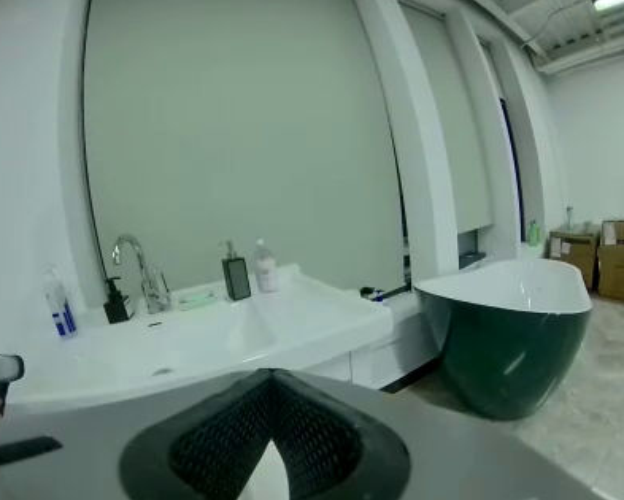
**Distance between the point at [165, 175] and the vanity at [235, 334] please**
approx. 26.4in

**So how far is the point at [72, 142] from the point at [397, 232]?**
approx. 63.0in

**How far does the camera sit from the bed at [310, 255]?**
not in frame

